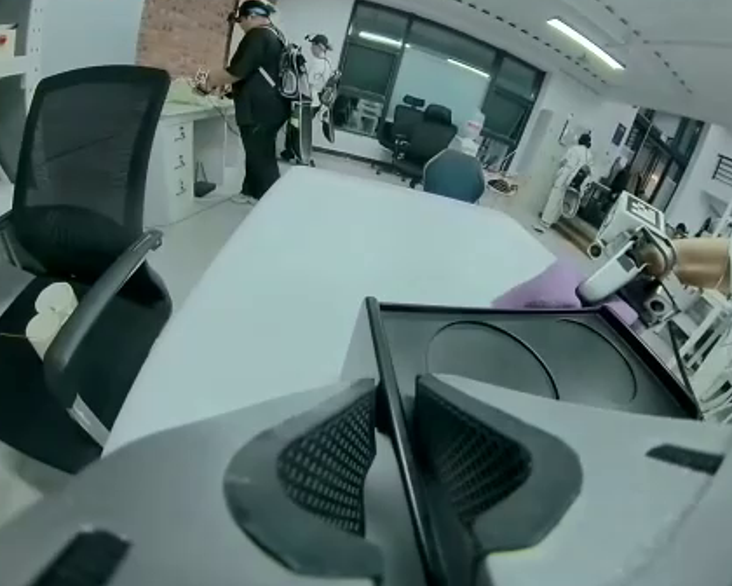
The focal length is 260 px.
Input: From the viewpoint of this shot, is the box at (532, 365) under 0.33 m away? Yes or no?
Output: Yes
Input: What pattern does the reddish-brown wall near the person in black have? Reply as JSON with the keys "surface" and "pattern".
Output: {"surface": "wall", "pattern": "brick"}
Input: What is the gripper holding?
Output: The edge of a black tray
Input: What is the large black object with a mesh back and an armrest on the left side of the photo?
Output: It is an office chair.
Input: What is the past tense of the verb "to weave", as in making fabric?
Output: Wove
